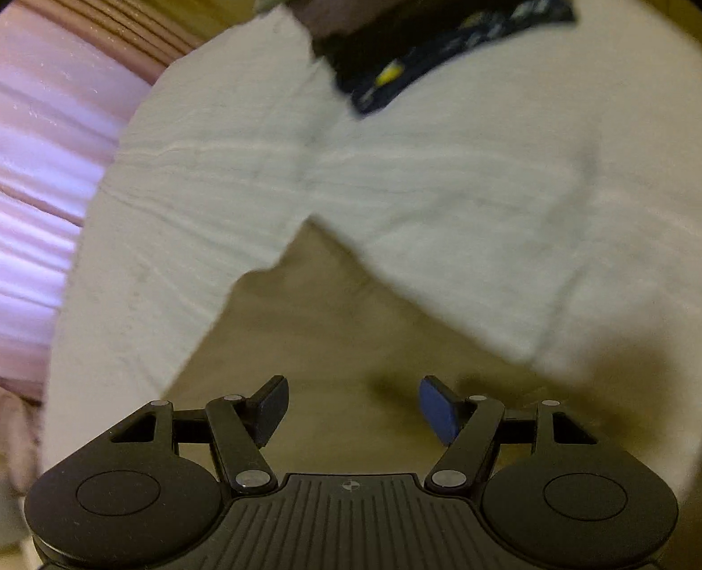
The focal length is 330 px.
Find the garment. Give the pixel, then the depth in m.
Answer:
[334, 324], 0.248 m

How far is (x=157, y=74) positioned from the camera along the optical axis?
121.4 centimetres

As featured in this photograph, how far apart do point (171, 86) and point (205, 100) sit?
32.6 cm

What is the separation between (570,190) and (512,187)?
45 millimetres

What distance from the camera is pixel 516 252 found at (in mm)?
207

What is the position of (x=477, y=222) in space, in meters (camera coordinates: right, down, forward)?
(0.091, -0.046, 0.226)

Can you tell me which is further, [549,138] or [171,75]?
[171,75]

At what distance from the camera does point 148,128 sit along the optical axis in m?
0.668

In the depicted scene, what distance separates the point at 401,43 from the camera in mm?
270

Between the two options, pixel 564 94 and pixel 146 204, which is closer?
pixel 564 94

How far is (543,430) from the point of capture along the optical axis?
0.068 m

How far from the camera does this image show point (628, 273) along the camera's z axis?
0.163m

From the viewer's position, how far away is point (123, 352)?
43.4 centimetres

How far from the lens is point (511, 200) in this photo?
217 millimetres

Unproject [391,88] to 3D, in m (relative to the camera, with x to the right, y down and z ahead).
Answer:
(0.041, -0.205, 0.301)

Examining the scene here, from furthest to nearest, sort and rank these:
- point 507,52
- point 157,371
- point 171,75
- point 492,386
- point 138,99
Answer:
point 138,99
point 171,75
point 157,371
point 507,52
point 492,386

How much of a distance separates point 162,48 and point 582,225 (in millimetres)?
1911

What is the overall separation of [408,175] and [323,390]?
0.185 meters
